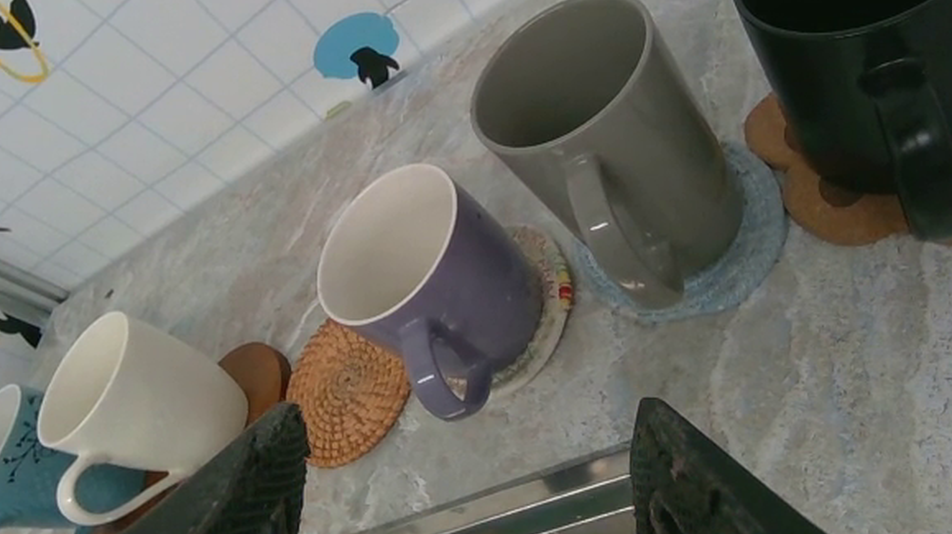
How far should the round woven brown coaster seen at (347, 388) move left/right, up/down and forward/back, in the camera's frame, to reach where the purple cup seen at (454, 290) is?
a: 0.07 metres to the left, 0.08 metres down, 0.11 metres back b: 0.07 metres to the right, 0.08 metres down, 0.11 metres back c: 0.07 metres to the left, 0.08 metres up, 0.11 metres back d: 0.07 metres to the right, 0.08 metres up, 0.11 metres back
d
Is the purple cup over 0.04 metres wide?
a: Yes b: No
a
